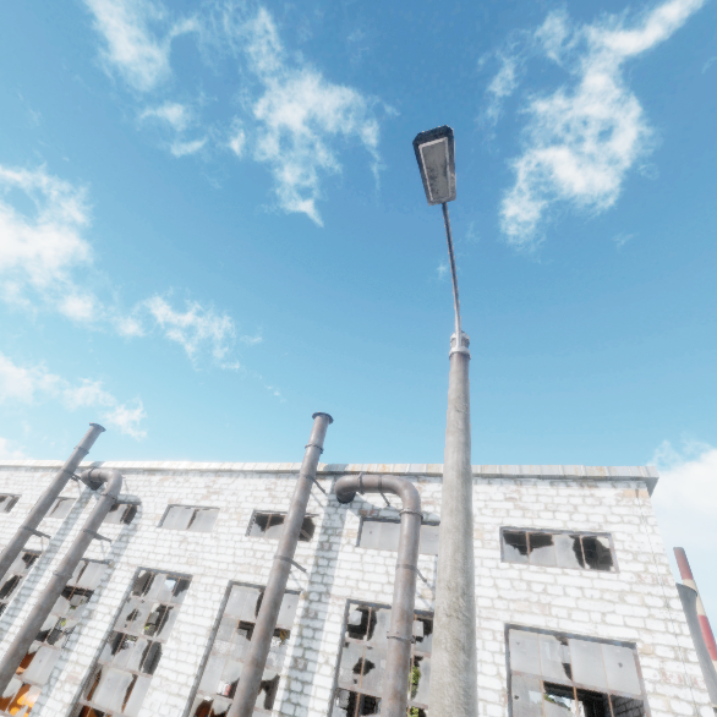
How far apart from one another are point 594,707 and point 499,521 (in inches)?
724

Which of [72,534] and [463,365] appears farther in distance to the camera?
[72,534]

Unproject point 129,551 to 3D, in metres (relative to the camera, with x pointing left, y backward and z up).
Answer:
(9.50, -15.57, -8.05)

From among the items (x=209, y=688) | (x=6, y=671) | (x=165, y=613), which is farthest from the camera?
(x=209, y=688)

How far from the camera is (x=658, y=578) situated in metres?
9.86

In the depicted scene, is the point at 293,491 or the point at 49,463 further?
the point at 49,463

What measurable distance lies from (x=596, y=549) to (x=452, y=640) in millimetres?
16491

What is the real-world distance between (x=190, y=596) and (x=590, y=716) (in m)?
22.8

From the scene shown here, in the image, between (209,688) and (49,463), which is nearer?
(49,463)

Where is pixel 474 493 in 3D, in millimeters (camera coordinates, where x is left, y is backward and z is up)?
(-3748, -12745, -4492)

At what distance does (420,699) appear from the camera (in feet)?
76.9

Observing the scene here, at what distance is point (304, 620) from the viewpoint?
11706 mm

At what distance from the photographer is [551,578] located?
1054 cm

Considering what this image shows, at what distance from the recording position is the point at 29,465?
2141cm

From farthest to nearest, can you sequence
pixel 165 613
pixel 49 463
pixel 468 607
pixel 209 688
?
pixel 209 688 → pixel 165 613 → pixel 49 463 → pixel 468 607

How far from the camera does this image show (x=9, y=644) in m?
14.4

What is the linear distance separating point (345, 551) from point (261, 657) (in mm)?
3744

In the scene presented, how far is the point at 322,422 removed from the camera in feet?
50.3

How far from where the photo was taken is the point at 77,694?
12402 mm

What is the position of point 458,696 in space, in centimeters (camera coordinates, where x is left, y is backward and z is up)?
(-76, -295, -262)

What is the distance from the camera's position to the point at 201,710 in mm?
22608

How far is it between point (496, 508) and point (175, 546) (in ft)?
40.0

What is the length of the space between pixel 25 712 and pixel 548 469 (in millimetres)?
22751
